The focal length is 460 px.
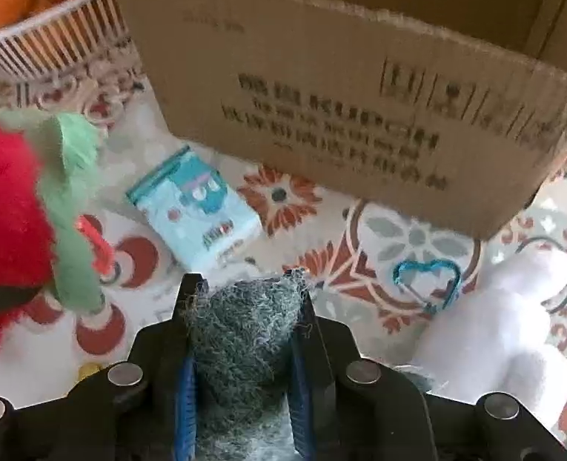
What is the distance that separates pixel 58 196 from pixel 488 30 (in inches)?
11.69

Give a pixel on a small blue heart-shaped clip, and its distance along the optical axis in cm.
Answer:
(427, 281), 26.8 cm

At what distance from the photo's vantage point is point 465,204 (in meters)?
0.241

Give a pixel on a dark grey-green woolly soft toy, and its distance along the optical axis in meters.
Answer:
(248,346), 0.088 meters

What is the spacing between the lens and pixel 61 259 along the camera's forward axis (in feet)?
0.416

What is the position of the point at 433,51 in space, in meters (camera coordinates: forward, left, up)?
(0.154, -0.057, 0.064)

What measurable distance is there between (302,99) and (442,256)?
0.135m

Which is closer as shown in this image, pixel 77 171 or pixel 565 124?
pixel 77 171

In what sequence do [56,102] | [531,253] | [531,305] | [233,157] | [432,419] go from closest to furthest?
[432,419]
[531,305]
[531,253]
[233,157]
[56,102]

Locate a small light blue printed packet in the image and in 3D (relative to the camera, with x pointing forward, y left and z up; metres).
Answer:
(194, 210), at (0.262, 0.051, 0.011)

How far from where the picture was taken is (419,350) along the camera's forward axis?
0.738 feet

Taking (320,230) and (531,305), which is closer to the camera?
(531,305)

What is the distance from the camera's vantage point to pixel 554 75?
13.8cm

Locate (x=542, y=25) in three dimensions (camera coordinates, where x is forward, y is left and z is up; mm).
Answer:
(240, -172, 125)

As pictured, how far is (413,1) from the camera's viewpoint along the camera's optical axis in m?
0.288

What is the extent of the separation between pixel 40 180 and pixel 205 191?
0.485ft

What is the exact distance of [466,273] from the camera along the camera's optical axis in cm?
26.9

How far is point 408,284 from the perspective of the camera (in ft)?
0.882

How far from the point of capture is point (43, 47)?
30.6 centimetres

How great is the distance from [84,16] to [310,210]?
0.227 meters
